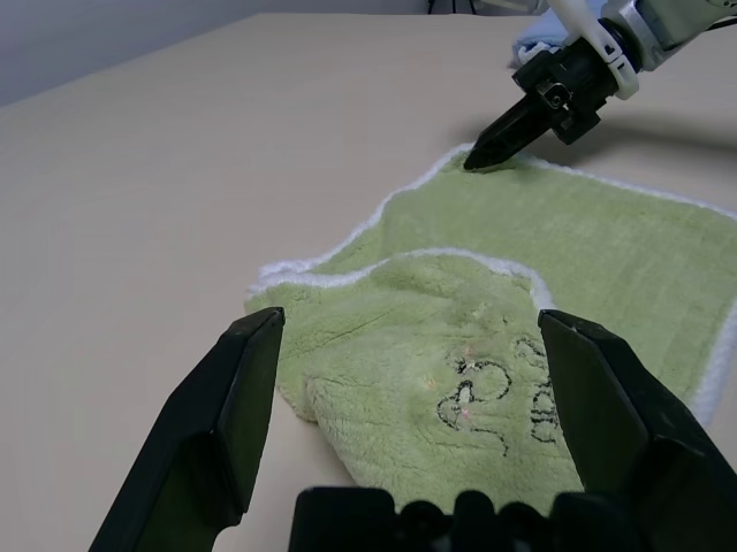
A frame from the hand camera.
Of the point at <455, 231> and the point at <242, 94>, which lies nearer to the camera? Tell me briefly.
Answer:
The point at <455, 231> is closer to the camera.
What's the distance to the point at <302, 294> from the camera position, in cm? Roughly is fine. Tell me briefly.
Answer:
That's 30 cm.
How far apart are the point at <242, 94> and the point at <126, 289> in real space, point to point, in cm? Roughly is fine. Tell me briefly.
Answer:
Just about 41 cm.
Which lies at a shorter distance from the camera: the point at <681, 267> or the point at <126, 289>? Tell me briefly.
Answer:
I'd say the point at <681, 267>.
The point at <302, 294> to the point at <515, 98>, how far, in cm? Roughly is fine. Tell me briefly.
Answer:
They're about 37 cm apart.
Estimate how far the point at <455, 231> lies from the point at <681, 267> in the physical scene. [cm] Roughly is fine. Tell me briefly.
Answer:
About 14 cm.
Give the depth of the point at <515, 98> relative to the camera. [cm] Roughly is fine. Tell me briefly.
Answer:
51 cm or so.
